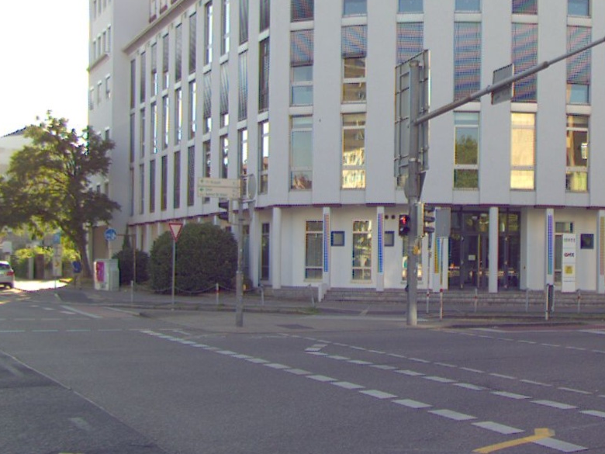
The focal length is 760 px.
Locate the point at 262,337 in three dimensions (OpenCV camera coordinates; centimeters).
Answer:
(-73, 203, 1457)

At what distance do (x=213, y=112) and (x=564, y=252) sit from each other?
63.2 ft

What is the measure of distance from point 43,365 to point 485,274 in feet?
78.7

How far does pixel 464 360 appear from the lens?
37.4 feet

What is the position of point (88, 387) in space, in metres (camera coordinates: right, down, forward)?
(-2.37, 1.72, 8.70)

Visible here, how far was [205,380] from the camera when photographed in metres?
9.19

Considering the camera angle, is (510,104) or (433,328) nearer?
(433,328)

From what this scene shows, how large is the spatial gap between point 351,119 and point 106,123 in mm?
27263

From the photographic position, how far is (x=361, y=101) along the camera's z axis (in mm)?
32784

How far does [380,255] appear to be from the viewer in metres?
33.7

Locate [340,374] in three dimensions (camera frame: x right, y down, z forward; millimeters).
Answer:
(496, 1817, 9736)

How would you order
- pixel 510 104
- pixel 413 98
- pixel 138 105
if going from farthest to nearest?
pixel 138 105, pixel 510 104, pixel 413 98

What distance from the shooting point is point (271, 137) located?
3435cm

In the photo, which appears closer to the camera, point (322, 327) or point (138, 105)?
point (322, 327)

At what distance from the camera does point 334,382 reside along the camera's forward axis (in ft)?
29.9

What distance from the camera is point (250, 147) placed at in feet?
119

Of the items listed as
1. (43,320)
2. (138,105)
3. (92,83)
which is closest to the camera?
(43,320)

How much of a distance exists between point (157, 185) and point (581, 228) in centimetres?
2654

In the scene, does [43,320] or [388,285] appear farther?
[388,285]

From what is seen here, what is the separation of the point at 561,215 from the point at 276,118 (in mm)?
13334

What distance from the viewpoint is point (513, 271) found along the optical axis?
33.9 m

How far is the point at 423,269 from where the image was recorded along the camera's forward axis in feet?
109

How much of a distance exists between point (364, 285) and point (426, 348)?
1915cm
